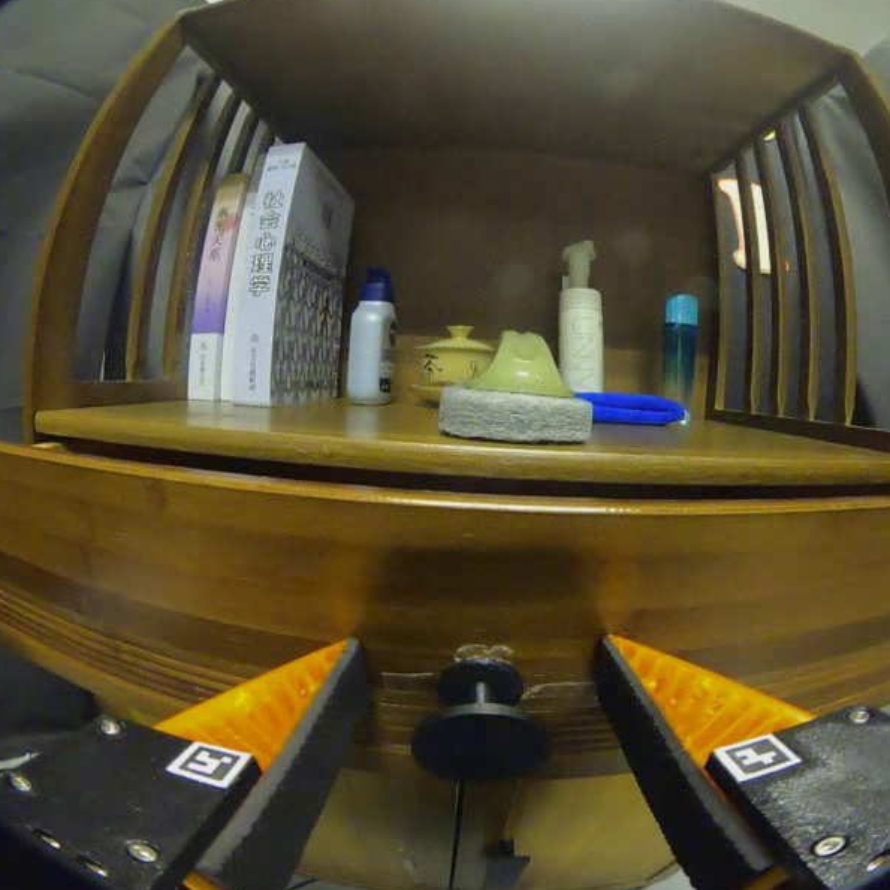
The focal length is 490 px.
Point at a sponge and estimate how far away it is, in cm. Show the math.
Location: (485, 415)
Endpoints: (440, 409), (591, 425)
Size in the image = √((591 − 440)² + (425 − 409)²) = 152 px
Actual size ≈ 6.9 cm
Depth = focal length × actual size / size in the image = 490 × 6.9 / 152 = 22.2 cm
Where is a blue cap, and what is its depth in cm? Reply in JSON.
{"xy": [684, 310], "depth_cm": 44.0}
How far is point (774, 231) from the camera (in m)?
0.379
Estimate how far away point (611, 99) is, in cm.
36.3
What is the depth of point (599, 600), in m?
0.144
